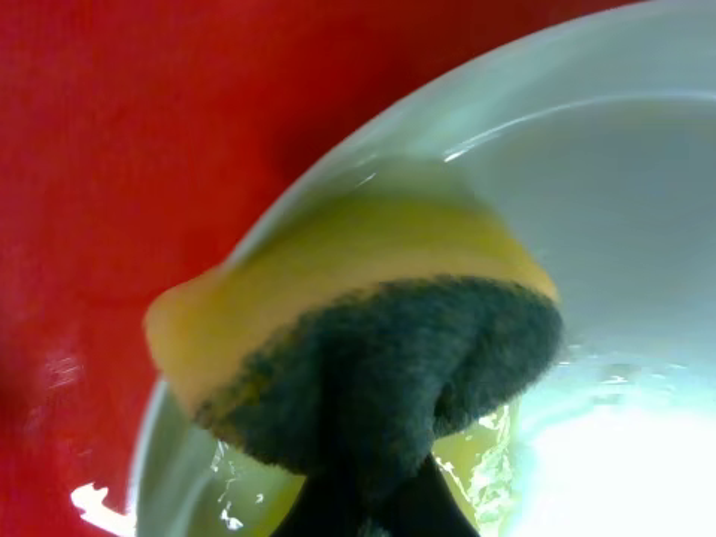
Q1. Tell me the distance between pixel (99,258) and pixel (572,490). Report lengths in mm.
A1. 116 mm

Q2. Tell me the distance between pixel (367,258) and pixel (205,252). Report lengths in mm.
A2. 30 mm

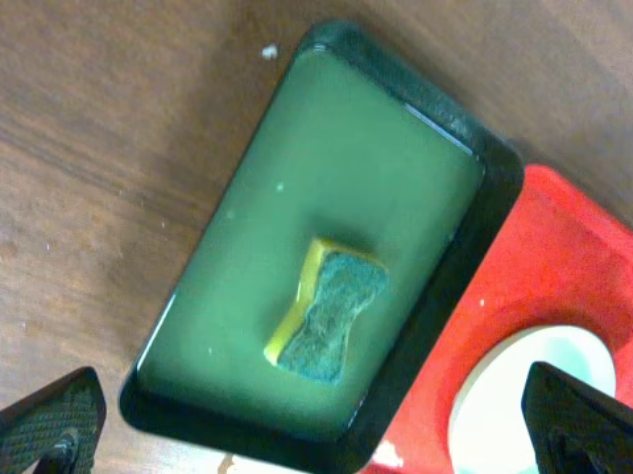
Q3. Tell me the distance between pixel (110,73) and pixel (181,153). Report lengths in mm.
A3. 59 mm

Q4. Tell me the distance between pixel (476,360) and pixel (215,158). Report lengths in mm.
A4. 281 mm

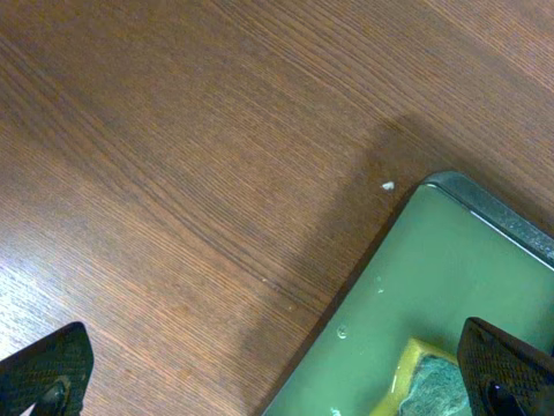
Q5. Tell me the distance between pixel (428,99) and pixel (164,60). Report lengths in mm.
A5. 221 mm

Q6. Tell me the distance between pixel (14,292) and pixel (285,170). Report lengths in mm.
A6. 242 mm

